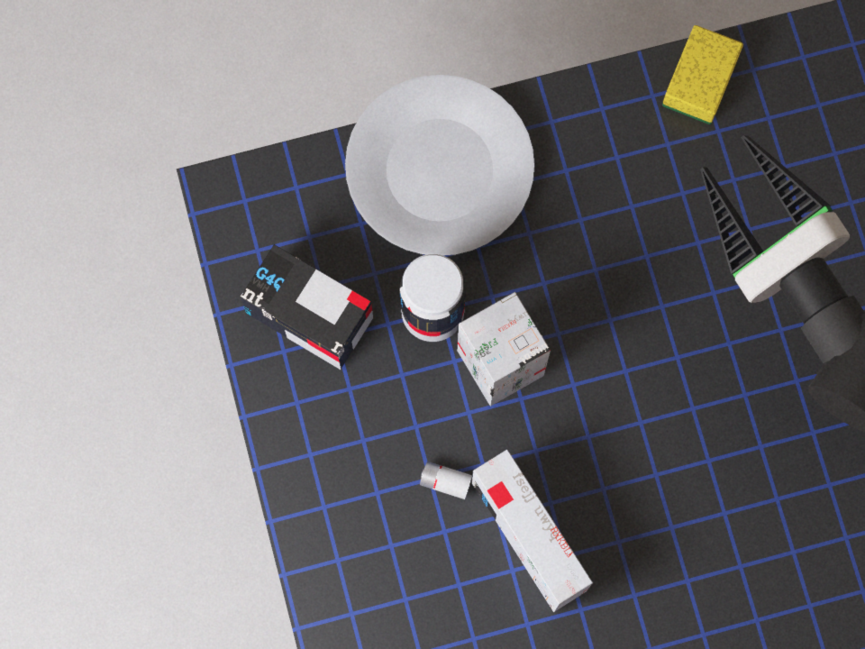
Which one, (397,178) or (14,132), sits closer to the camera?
(397,178)

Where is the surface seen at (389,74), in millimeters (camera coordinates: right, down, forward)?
(-62, -363, 3025)

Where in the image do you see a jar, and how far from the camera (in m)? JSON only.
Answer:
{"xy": [432, 297], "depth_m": 2.099}

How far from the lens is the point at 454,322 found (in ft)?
7.104

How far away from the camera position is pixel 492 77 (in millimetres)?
3024

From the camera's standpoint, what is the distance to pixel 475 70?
9.929 feet

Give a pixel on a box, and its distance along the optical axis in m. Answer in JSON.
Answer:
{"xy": [307, 306], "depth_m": 2.151}

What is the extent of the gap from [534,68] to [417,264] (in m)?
0.986

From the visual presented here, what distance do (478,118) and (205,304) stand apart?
799mm

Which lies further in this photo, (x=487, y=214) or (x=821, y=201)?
(x=487, y=214)

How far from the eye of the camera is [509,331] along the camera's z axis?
2.091m

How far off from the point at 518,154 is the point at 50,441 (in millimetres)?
969

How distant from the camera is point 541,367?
2155mm

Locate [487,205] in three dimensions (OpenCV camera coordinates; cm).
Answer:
(6.0, -12.8, 224.8)

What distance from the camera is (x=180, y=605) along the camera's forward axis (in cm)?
285.3

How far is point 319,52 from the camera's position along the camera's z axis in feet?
9.949

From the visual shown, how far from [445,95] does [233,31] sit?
849 millimetres

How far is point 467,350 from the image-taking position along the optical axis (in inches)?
84.30

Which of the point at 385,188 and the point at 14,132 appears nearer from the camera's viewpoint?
the point at 385,188
